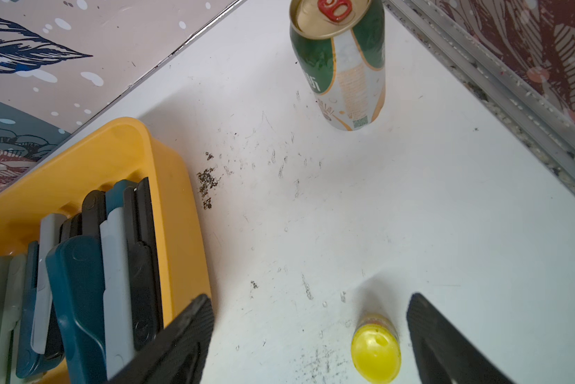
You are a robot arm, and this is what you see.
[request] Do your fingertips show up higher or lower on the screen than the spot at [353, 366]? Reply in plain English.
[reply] The fingertips are higher in the image.
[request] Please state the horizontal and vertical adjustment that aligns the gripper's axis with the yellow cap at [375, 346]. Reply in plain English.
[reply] To center the yellow cap at [375, 346] on the tool axis, the gripper moves 4.3 centimetres right and 8.3 centimetres down.
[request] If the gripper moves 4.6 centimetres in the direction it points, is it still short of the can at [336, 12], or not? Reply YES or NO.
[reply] YES
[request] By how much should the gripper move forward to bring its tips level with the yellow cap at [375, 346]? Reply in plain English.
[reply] Ignoring sideways offset, the yellow cap at [375, 346] is ahead of the fingertips along the gripper's axis by 3.1 centimetres.
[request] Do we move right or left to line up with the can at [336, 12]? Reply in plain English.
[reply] With the gripper as reference, the can at [336, 12] sits to the right.
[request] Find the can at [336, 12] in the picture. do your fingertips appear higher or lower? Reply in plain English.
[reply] The fingertips are lower in the picture.
